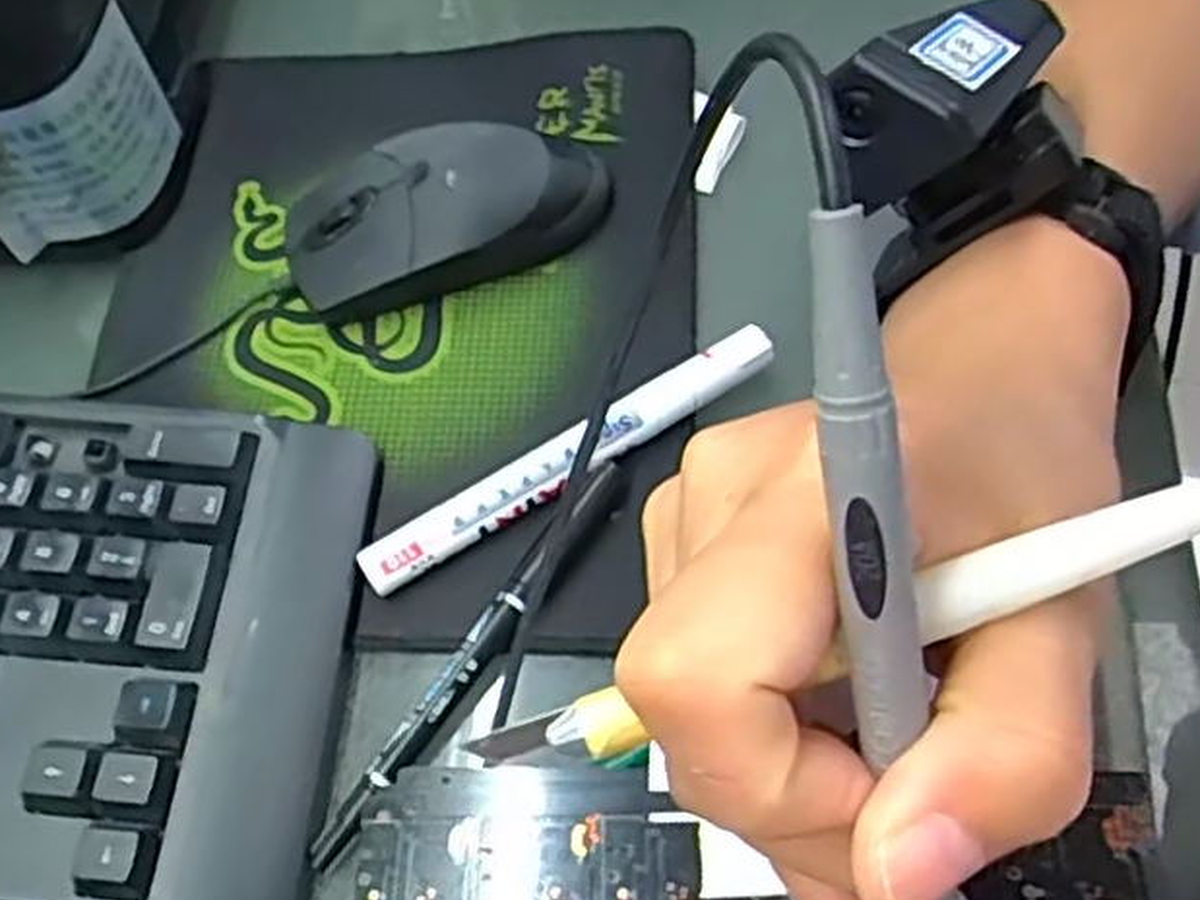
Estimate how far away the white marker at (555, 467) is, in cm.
34.9
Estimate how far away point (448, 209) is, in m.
0.374
